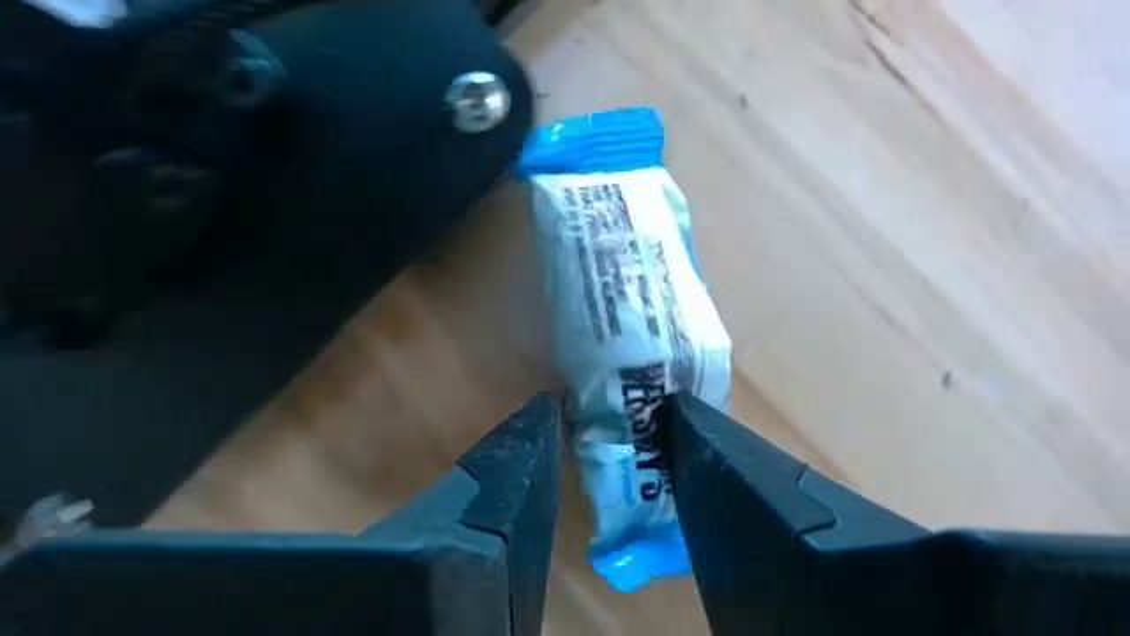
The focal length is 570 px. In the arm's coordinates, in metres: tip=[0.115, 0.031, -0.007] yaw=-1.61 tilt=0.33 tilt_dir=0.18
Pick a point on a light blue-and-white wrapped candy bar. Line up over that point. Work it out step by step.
Light blue-and-white wrapped candy bar: at (622, 336)
Spot straight below the gripper: (621, 422)
Error right in the image ≈ 0.000 m
Error up in the image ≈ 0.017 m
Image right, in the arm's axes = (cos(yaw), sin(yaw)) = (cos(-1.61), sin(-1.61)) = (-0.039, -0.999)
Image up, in the arm's axes = (-sin(yaw), cos(yaw)) = (0.999, -0.039)
Move = error right × image right + error up × image up = 0.000 × (-0.039, -0.999) + 0.017 × (0.999, -0.039) = (0.017, -0.001) m
New position = tip + move = (0.115, 0.031) + (0.017, -0.001) = (0.132, 0.030) m
Length of the move = √(0.017² + (-0.001)²) = 0.017 m
Lined up to begin with (within 0.02 m)? 0.017 < 0.02, so yes
